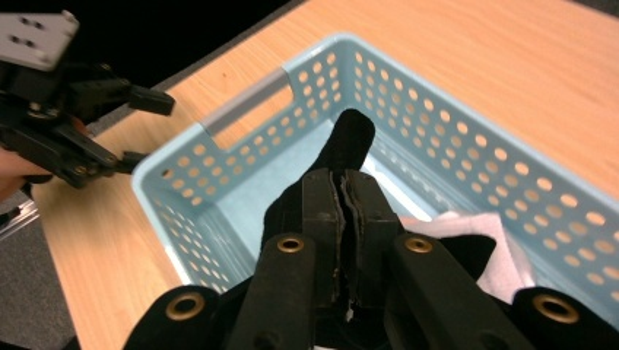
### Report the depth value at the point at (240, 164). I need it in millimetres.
Around 285 mm

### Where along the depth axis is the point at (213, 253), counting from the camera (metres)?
Around 0.267 m

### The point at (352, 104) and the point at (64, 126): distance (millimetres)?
Around 248 mm

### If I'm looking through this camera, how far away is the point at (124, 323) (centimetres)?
Around 26.1 cm

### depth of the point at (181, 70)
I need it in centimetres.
Around 114.9 cm

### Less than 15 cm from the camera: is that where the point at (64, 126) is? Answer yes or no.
No

